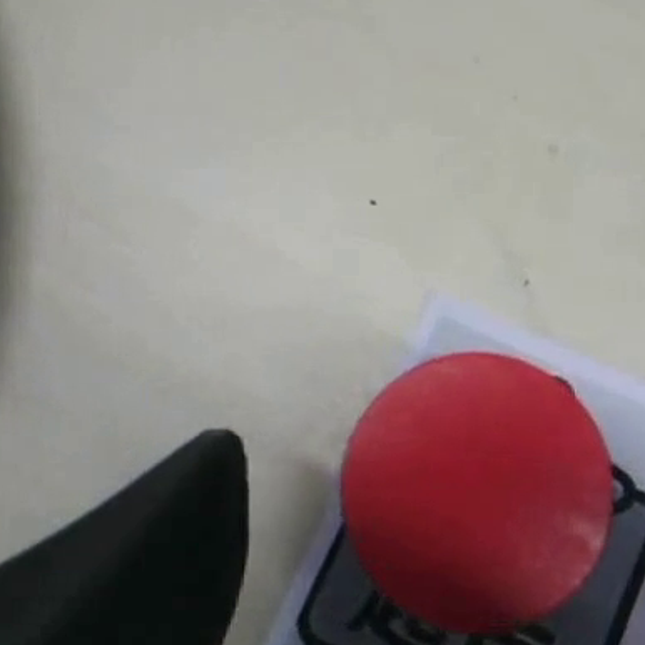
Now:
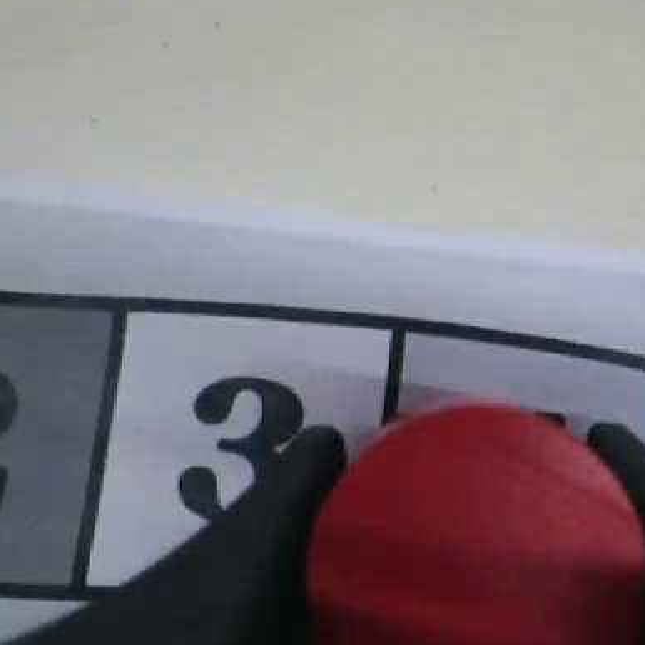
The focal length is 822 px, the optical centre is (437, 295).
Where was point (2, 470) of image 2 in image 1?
out of view
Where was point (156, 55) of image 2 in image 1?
out of view
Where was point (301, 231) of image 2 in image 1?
out of view
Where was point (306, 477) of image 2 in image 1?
on the gripper
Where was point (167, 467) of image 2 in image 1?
out of view
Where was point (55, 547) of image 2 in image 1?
out of view
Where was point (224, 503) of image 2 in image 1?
on the gripper
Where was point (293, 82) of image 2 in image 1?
out of view
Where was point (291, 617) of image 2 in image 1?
on the gripper
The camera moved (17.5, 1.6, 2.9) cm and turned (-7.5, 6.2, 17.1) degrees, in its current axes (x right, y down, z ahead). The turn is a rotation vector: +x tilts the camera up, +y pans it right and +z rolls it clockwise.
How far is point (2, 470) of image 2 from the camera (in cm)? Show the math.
Match in image 1: out of view, so can't triangulate
Estimated depth ≈ 13.1 cm
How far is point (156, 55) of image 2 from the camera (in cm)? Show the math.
Match in image 1: out of view, so can't triangulate
Estimated depth ≈ 13.8 cm
